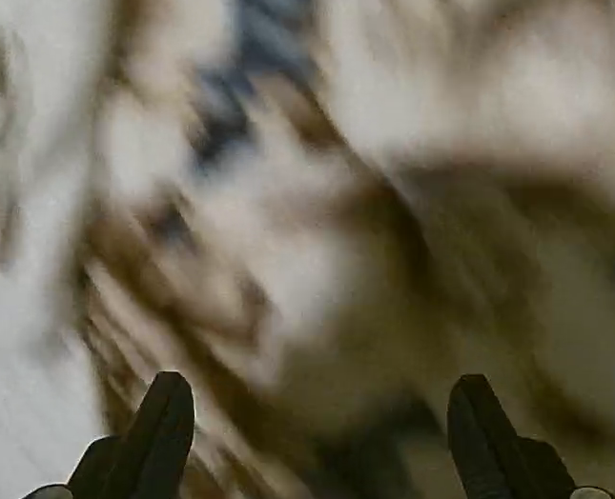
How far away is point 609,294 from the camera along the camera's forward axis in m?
0.17

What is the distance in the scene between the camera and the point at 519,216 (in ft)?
0.58

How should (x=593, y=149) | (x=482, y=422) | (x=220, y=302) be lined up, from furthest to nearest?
(x=220, y=302), (x=593, y=149), (x=482, y=422)

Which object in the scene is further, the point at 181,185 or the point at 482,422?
the point at 181,185

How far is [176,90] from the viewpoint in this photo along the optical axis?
0.23 m

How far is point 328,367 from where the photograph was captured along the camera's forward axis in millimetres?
209

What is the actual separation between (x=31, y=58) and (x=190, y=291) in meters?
0.14

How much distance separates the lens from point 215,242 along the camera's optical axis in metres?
0.22

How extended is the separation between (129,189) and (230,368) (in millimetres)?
86

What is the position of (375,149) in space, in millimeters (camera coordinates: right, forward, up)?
(23, 193, 33)

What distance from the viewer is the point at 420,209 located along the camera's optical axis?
0.19 m

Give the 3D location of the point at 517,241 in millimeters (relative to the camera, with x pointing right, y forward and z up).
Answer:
(66, 178, 2)

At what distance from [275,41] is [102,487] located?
169 mm

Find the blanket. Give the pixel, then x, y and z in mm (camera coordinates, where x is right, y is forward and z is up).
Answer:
(515, 18), at (66, 168, 73)

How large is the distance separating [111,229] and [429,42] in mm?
154

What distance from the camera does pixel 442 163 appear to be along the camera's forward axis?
0.605 feet

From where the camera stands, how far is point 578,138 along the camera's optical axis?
166 mm

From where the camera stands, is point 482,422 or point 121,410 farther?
point 121,410
